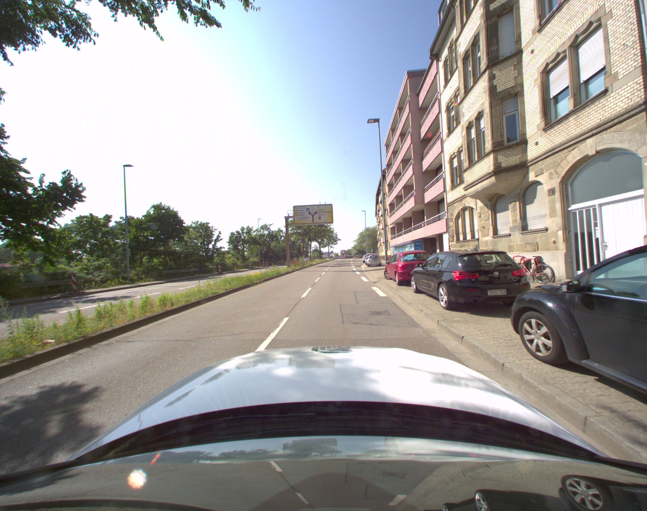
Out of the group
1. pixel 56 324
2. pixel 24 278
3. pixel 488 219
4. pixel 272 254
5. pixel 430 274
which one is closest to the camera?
pixel 56 324

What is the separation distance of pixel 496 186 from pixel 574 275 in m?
9.13

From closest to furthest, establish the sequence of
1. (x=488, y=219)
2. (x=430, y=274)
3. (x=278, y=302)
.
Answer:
(x=430, y=274)
(x=278, y=302)
(x=488, y=219)

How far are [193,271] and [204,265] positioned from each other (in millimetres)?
2382

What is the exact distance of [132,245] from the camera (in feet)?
83.4

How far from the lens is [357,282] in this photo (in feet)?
46.6

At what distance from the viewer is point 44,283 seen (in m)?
15.5

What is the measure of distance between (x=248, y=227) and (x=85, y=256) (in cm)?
2553

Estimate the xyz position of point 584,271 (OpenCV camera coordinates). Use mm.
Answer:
(2667, 174, 2513)

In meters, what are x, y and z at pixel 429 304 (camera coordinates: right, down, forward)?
(2.82, 1.36, 6.69)

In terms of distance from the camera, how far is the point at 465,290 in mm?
5357

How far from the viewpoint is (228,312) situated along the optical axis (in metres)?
7.06

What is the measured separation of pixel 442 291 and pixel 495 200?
8166mm

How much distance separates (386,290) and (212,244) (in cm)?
3581

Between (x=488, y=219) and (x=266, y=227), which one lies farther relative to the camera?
(x=266, y=227)

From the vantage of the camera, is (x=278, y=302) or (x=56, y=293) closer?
(x=278, y=302)

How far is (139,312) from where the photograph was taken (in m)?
6.46

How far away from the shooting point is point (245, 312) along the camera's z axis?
6888 millimetres

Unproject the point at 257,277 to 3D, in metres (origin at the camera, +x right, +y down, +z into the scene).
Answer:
(-4.49, 1.50, 15.47)

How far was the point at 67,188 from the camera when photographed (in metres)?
15.1

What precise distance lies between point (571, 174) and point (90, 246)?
37.5 meters

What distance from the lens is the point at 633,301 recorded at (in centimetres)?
205

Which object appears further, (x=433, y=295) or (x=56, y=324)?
(x=433, y=295)
